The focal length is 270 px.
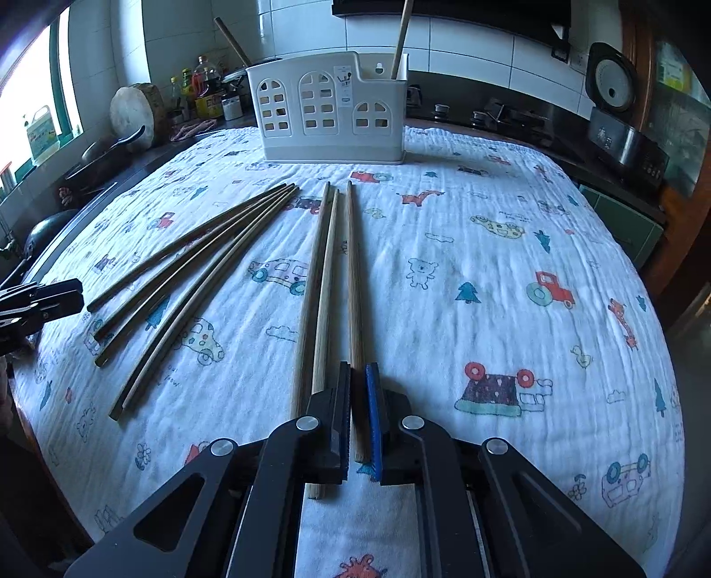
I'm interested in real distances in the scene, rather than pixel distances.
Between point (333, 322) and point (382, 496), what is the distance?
0.094m

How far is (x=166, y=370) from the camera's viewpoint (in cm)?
13.0

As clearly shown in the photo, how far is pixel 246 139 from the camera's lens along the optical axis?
43.8 cm

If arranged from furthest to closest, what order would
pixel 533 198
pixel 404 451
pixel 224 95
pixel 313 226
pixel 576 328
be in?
pixel 224 95 → pixel 533 198 → pixel 313 226 → pixel 576 328 → pixel 404 451

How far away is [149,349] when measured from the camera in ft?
0.439

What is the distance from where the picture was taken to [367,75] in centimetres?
25.4

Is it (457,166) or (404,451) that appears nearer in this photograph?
(404,451)

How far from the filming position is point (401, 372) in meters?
0.129

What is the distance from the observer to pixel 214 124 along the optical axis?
2.156 feet

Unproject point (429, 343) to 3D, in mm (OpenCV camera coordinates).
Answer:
(39, 21, 139)

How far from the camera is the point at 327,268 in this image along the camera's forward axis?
174mm

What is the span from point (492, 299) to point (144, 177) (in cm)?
85.0

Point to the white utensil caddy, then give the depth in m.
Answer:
[331,116], 0.261 m

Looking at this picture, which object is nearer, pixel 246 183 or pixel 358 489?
pixel 358 489

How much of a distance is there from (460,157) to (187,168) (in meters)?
0.441

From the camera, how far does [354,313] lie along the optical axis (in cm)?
15.0

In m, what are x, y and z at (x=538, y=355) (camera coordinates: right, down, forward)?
(0.105, 0.030, 0.129)

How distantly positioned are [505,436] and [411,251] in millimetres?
132
